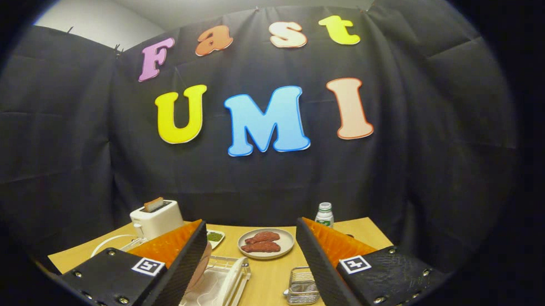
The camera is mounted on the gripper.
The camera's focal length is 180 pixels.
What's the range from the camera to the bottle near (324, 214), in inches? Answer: Approximately 19.0 in.
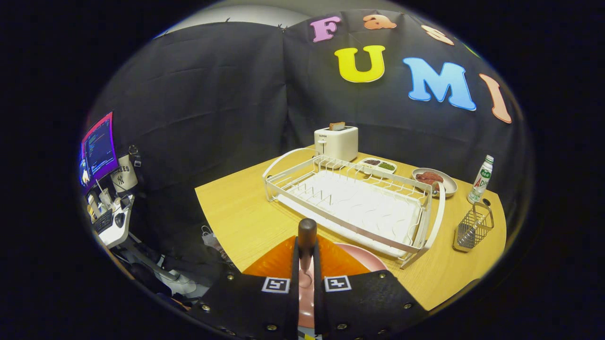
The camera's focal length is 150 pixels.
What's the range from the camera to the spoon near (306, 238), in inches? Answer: Approximately 4.2 in.
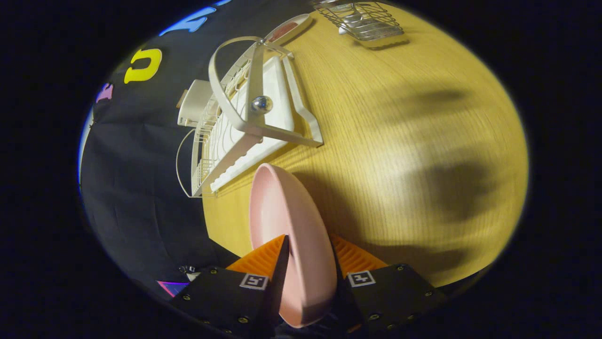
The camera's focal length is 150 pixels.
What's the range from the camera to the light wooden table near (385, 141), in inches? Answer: Approximately 4.3 in.
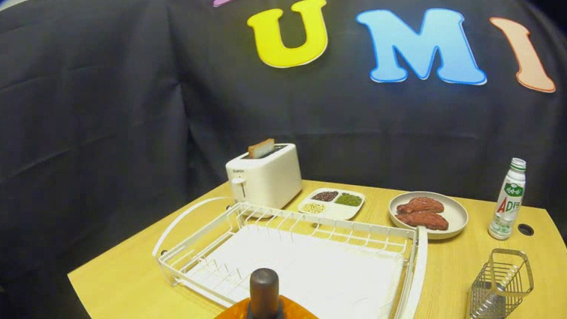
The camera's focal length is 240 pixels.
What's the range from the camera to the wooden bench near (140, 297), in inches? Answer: Approximately 12.3 in.
